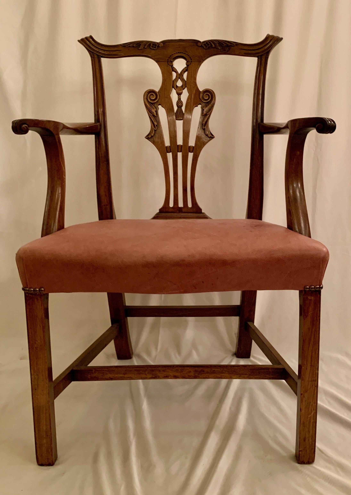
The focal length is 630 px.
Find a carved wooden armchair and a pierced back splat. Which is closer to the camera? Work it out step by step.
Carved wooden armchair: at (173, 242), depth ≈ 125.6 cm
Pierced back splat: at (173, 115), depth ≈ 165.4 cm
Comparison: 125.6 < 165.4
Closer: carved wooden armchair
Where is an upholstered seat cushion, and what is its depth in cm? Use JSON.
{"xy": [171, 259], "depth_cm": 122.7}
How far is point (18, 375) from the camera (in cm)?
175.8
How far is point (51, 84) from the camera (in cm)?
188.4
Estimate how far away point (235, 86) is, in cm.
186.3
